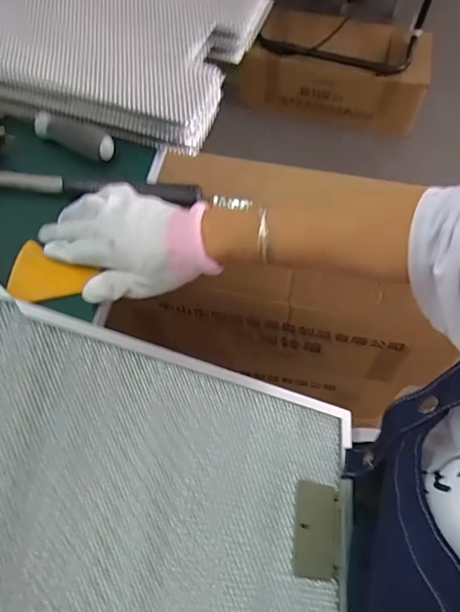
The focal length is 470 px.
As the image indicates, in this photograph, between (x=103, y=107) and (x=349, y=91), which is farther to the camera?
(x=349, y=91)

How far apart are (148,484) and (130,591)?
0.263 feet

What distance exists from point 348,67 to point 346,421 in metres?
1.350

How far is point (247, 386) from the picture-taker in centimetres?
44.6

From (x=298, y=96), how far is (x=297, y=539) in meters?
1.482

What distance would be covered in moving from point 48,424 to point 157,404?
9.0 cm

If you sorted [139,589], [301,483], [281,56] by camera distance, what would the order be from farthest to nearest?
[281,56]
[301,483]
[139,589]

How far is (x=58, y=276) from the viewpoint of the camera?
0.435 m

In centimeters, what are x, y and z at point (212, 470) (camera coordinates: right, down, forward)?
(-1.5, 14.6, 39.5)

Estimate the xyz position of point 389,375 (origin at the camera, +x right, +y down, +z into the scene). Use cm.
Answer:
(26.9, 12.2, 77.9)

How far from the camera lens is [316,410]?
0.469 meters

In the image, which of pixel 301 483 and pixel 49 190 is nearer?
pixel 301 483

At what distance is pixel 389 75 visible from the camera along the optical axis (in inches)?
60.71

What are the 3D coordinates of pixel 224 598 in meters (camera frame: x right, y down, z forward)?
(-0.004, 0.234, 0.343)

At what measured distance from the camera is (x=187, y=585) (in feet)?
1.110

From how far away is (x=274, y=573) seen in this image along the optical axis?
36.9 cm

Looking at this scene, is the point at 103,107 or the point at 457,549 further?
the point at 103,107

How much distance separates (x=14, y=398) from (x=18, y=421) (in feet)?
0.059

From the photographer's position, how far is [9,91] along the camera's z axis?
532 mm

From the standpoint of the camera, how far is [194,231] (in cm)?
41.7

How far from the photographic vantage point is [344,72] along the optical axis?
60.44 inches

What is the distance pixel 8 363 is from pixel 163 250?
0.152 meters

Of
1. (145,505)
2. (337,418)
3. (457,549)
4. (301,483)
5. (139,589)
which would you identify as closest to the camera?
(457,549)
